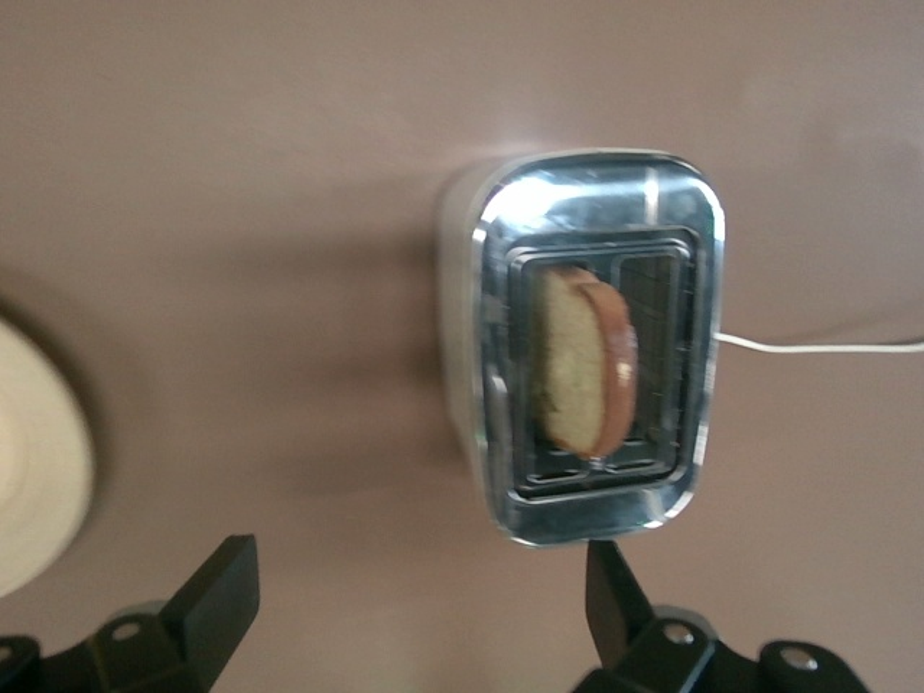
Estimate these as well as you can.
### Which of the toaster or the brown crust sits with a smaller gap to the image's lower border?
the brown crust

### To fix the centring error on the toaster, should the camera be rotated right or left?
right

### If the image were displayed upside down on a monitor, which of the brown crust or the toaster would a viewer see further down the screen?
the toaster

